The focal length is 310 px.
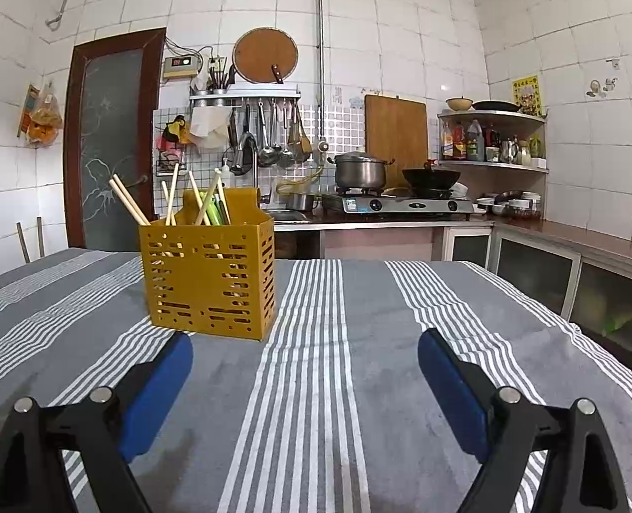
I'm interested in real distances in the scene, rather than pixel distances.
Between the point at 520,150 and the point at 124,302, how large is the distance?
2017 mm

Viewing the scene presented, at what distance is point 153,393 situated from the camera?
73 mm

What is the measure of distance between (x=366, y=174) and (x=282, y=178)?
0.49 meters

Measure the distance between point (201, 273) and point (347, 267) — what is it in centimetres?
32.5

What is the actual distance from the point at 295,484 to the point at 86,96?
206.7 cm

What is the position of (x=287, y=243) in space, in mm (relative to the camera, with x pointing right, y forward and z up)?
(-117, 1254, 55)

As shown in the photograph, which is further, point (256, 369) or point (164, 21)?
point (164, 21)

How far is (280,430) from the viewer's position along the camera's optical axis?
0.20 m

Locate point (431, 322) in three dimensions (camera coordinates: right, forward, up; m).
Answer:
(0.145, 0.361, -0.083)

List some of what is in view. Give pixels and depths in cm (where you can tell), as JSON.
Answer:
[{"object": "low counter", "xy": [603, 257]}, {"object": "gas stove", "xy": [397, 204], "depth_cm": 129.7}]

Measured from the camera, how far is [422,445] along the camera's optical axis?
177mm

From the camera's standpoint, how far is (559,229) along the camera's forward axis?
1200 millimetres

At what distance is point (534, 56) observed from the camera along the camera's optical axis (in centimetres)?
131.1

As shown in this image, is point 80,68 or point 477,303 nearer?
point 477,303

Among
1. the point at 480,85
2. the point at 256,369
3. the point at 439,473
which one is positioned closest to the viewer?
the point at 439,473

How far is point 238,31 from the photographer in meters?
1.38

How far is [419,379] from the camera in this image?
0.25 m

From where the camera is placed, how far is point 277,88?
148.2cm
